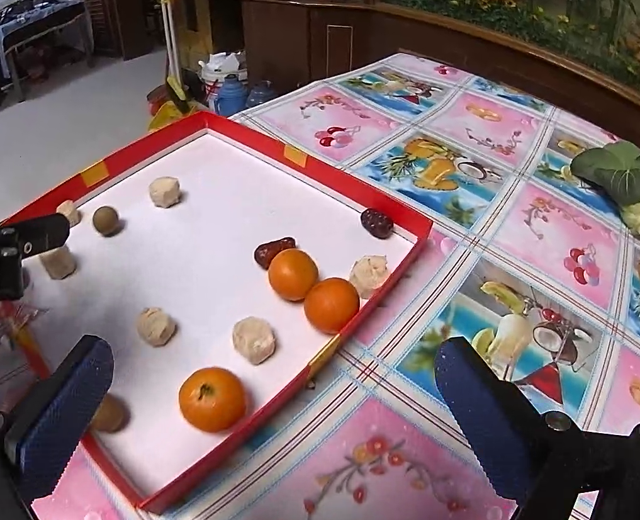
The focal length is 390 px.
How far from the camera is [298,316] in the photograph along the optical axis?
0.246 metres

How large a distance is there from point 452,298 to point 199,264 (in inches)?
7.16

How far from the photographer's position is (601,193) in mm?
375

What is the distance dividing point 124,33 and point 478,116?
3.575 m

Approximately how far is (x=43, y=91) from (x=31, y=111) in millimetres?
441

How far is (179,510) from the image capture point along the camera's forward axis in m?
0.158

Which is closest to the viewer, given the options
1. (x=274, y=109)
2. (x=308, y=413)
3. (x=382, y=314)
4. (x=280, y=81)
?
(x=308, y=413)

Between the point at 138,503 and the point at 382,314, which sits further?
the point at 382,314

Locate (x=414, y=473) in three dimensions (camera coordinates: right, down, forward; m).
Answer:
(0.053, 0.114, 0.182)

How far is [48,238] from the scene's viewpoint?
16.2 cm

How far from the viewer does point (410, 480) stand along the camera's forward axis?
0.179 metres

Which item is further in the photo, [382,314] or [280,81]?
[280,81]

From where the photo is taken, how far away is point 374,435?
0.648 ft

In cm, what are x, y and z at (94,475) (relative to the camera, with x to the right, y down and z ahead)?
(-11.7, 12.2, 16.1)

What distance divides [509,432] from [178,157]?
368 mm

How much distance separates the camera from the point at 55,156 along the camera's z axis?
69.91 inches

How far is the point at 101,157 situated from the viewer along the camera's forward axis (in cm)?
175.9

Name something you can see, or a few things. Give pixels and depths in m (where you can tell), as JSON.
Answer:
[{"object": "red-rimmed white tray", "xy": [388, 279], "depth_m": 0.241}, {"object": "patterned tablecloth", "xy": [545, 298], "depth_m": 0.266}, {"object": "green leafy vegetable", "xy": [627, 178]}]
